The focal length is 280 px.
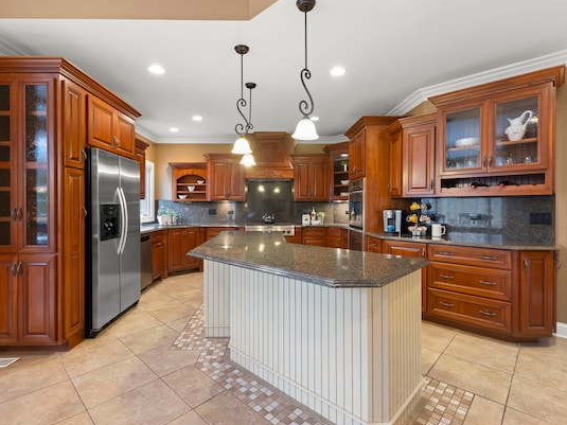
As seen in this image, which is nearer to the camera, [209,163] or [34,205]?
[34,205]

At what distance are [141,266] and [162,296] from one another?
516 mm

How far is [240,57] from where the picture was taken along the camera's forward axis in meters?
2.71

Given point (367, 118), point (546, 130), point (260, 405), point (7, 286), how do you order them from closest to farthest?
point (260, 405) → point (7, 286) → point (546, 130) → point (367, 118)

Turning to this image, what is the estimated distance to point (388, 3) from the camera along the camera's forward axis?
2023 mm

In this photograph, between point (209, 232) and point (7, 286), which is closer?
point (7, 286)

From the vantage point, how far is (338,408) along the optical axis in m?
1.65

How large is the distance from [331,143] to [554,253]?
400 centimetres

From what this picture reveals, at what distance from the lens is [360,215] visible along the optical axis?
4.14 metres

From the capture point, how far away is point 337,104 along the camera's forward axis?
4068 mm

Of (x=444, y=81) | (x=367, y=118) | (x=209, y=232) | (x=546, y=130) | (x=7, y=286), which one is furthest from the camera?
(x=209, y=232)

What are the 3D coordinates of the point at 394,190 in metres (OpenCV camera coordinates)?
(1.46, -0.30, 3.83)

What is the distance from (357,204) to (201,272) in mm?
3080

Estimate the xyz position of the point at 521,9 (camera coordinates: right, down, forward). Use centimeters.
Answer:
(174, -150, 215)

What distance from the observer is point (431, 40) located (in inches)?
98.7

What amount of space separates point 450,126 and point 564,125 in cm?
93

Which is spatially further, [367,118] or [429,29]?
[367,118]

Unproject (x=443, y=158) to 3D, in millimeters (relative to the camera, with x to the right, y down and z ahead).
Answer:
(1794, -614, 3284)

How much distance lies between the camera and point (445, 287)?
3047mm

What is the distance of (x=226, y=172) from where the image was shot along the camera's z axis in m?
5.57

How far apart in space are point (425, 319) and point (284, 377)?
211 cm

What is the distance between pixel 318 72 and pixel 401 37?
34.6 inches

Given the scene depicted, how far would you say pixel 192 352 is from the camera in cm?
245
